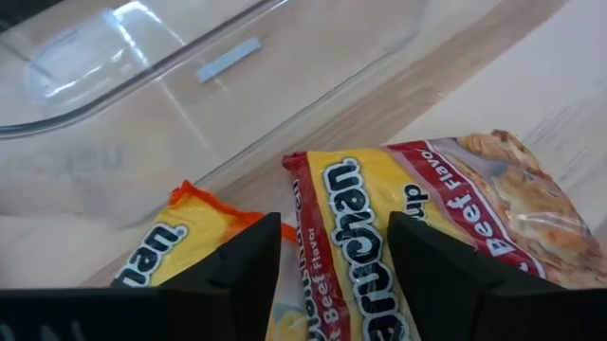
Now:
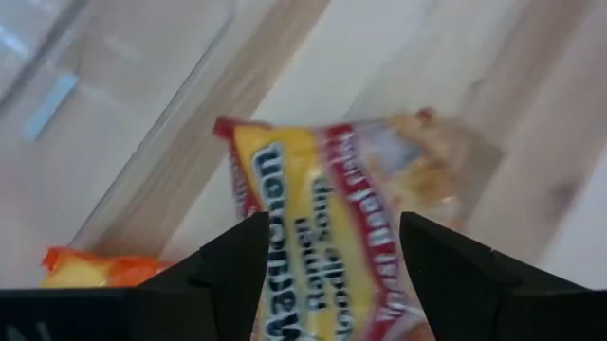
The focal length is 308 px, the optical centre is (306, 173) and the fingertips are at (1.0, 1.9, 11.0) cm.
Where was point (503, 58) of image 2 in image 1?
out of view
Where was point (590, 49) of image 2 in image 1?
out of view
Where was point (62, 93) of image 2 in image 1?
[243, 51]
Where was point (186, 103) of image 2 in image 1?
[352, 88]
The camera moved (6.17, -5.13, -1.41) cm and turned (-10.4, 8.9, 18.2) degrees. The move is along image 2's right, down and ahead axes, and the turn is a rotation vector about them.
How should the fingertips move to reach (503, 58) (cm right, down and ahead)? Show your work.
Match in image 1: out of view, so can't triangulate
Depth by eye ≈ 23.0 cm
Right of the camera ≈ 14.9 cm
Down from the camera ≈ -8.8 cm
From the fingertips = (right, down, depth) − fingertips = (14.9, -8.8, 23.0) − (1.0, 1.9, 11.0) = (13.9, -10.7, 12.0) cm
Between the fingers? no
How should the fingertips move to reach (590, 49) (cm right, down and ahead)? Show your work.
Match in image 1: out of view, so can't triangulate
Depth by eye ≈ 20.4 cm
Right of the camera ≈ 19.0 cm
Down from the camera ≈ -8.3 cm
From the fingertips = (right, down, depth) − fingertips = (19.0, -8.3, 20.4) − (1.0, 1.9, 11.0) = (18.0, -10.2, 9.4) cm
Between the fingers? no
